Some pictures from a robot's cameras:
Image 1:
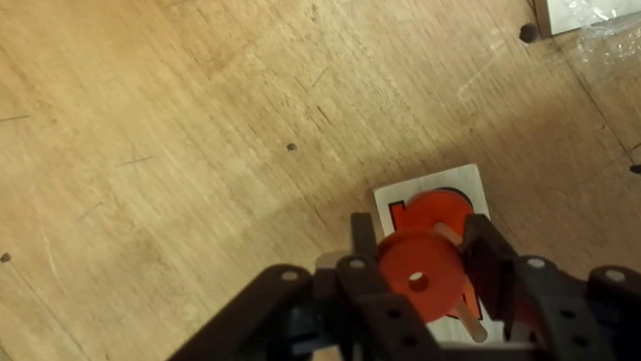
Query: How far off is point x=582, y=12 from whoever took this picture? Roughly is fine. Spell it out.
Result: one hundred ninety-two millimetres
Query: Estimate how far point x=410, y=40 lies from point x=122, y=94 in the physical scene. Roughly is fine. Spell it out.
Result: one hundred fifty-two millimetres
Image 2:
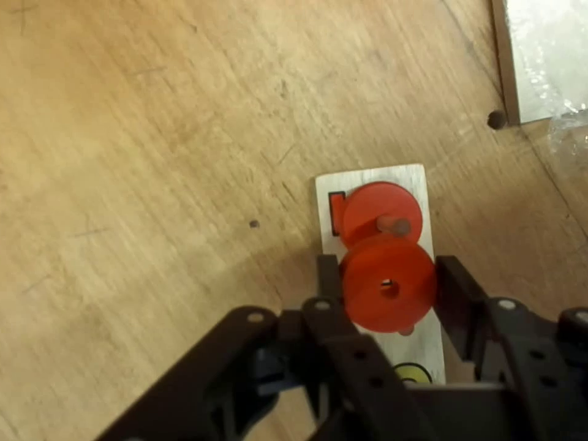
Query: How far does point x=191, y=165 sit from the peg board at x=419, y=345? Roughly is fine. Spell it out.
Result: one hundred forty-nine millimetres
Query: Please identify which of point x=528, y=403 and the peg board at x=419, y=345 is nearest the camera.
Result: point x=528, y=403
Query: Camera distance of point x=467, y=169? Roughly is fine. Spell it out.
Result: two hundred twenty-six millimetres
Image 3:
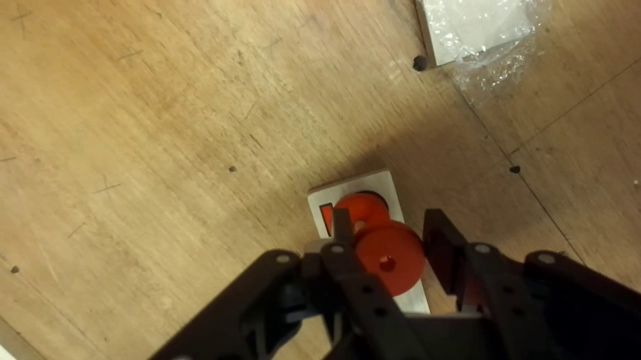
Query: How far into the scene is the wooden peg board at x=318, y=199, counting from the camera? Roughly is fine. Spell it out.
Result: two hundred twenty-eight millimetres
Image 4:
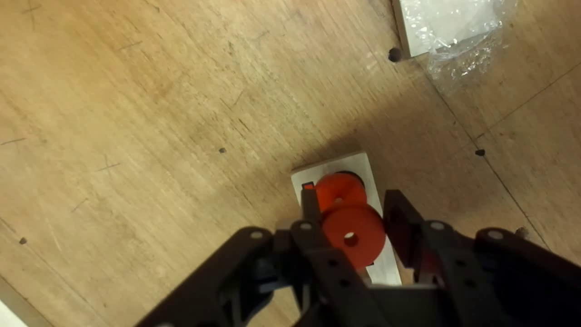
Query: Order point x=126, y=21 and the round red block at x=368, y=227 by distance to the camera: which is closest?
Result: the round red block at x=368, y=227
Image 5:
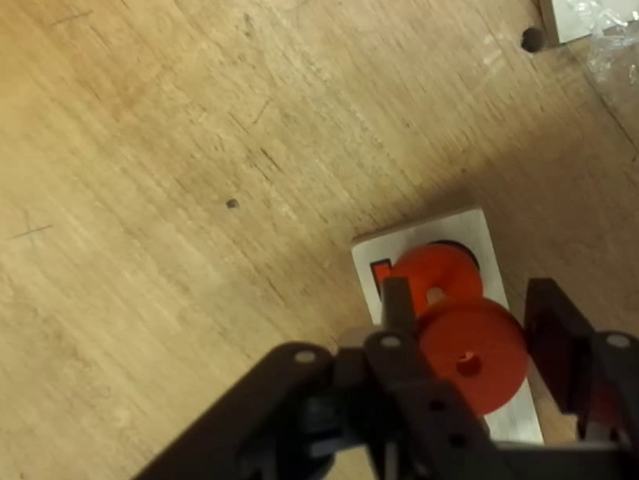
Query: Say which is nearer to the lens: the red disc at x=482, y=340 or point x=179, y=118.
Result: the red disc at x=482, y=340
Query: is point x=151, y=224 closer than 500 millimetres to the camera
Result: yes
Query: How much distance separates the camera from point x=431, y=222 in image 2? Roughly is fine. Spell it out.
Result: two hundred twenty-eight millimetres
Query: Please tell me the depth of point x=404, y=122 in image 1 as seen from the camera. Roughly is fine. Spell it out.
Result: two hundred thirty-four millimetres
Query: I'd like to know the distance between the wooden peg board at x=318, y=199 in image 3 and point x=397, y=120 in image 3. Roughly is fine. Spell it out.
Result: seventy millimetres
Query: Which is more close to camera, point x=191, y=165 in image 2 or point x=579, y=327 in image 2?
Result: point x=579, y=327 in image 2
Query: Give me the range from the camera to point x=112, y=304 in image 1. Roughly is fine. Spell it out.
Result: two hundred fifty-six millimetres
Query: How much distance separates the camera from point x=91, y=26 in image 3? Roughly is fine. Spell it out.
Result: two hundred nineteen millimetres
